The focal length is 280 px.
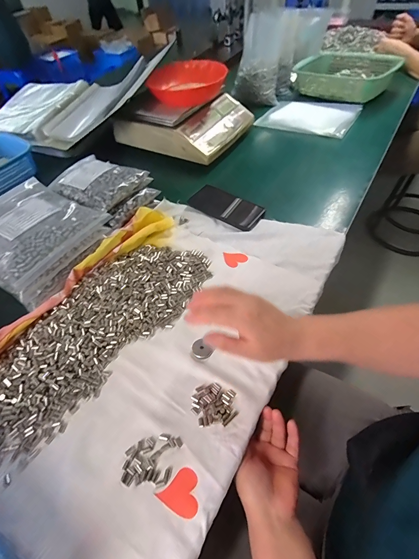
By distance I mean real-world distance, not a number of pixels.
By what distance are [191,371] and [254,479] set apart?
14.7 cm

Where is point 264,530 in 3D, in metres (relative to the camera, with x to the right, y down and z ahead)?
(0.059, 0.267, 0.301)

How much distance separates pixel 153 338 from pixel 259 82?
2.951 feet

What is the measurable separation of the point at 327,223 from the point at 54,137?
0.789 m

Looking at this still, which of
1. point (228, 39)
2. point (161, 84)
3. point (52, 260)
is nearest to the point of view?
point (52, 260)

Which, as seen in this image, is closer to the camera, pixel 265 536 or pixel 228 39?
pixel 265 536

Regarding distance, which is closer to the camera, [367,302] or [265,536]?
[265,536]

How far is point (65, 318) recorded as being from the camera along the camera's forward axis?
45.2 centimetres

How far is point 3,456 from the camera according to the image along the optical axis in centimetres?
35.6

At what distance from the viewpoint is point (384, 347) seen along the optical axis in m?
0.325

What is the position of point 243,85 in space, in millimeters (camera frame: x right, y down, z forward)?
(112, -638, 930)

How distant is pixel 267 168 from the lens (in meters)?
0.756

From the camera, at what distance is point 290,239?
1.781 feet

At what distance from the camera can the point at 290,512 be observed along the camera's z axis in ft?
1.021

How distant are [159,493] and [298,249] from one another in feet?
1.389

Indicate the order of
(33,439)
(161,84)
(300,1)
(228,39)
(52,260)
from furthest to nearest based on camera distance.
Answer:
(300,1) > (228,39) > (161,84) > (52,260) > (33,439)

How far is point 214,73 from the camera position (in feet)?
2.522

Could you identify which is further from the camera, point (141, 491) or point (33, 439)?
point (33, 439)

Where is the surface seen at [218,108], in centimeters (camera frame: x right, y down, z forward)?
(2.4, -47.6, 79.0)

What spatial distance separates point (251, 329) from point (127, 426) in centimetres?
21.1

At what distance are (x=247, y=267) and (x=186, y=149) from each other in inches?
15.40

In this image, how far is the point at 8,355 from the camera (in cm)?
42.5

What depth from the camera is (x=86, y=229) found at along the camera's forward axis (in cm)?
49.1
